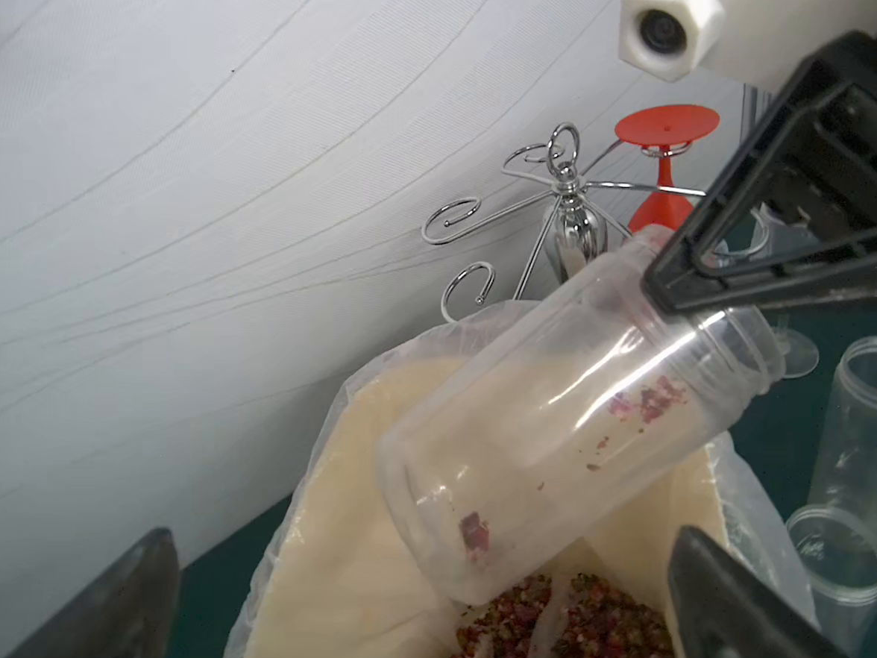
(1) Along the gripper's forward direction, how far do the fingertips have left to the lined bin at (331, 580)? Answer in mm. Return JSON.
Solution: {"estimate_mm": 112}
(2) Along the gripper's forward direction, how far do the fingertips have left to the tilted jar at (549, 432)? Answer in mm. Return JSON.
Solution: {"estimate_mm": 61}
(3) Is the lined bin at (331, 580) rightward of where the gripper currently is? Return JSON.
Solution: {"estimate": false}
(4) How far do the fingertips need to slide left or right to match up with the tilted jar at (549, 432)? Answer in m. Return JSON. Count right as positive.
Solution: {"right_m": 0.041}
